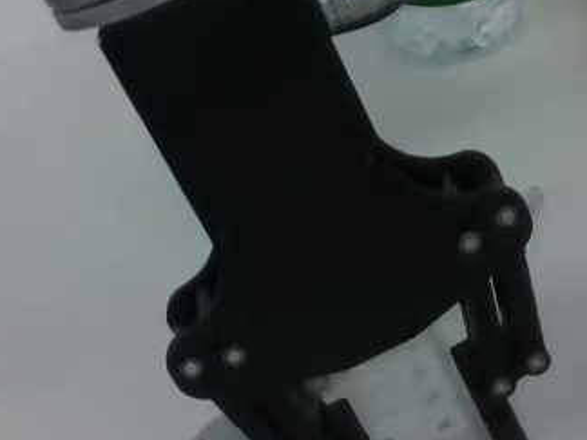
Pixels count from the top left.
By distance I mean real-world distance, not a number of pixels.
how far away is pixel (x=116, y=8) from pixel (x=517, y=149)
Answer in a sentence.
The Euclidean distance from pixel (x=517, y=149) to pixel (x=116, y=8) measures 8.9 inches.
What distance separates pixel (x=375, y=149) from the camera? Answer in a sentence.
The depth of pixel (x=375, y=149) is 8.1 inches.
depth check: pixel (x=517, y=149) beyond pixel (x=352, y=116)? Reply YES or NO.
YES
